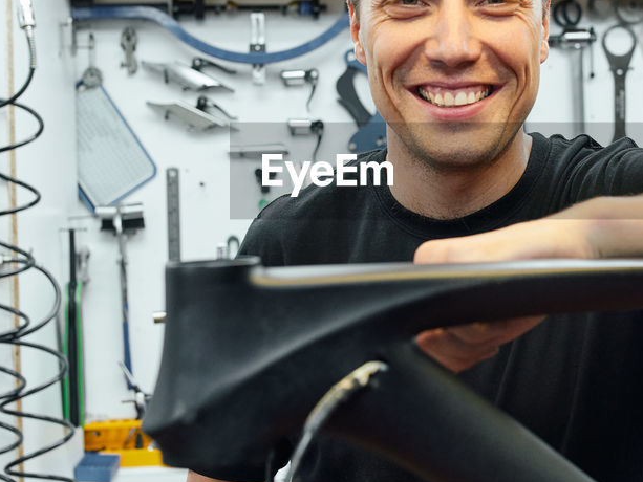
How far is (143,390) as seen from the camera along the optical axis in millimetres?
2522

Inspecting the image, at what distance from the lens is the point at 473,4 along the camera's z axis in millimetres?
901

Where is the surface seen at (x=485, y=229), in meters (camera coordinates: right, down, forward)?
(0.20, -0.01, 0.99)

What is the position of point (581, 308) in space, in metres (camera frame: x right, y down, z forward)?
(0.14, 0.04, 0.42)

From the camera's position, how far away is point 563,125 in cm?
244

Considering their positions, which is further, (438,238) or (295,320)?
(438,238)

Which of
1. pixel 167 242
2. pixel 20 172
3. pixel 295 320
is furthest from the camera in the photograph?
pixel 167 242

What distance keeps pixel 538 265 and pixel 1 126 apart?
183cm

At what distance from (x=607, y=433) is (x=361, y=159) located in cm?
52

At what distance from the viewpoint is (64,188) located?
2.38m

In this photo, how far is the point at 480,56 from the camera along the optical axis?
90 cm

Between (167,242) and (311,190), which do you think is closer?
(311,190)

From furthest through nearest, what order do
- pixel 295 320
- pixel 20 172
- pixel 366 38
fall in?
pixel 20 172 > pixel 366 38 > pixel 295 320

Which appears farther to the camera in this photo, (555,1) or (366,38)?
(555,1)

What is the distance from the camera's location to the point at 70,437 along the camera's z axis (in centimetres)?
221

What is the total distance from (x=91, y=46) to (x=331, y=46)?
71 centimetres

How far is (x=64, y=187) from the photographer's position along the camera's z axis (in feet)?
7.81

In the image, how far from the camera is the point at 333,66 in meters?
2.44

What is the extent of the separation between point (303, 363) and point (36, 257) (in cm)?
186

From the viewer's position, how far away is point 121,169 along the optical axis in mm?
2502

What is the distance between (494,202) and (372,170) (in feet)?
0.68

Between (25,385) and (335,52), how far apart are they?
1227 millimetres

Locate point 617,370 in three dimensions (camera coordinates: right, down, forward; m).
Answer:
(0.33, 0.15, 0.89)
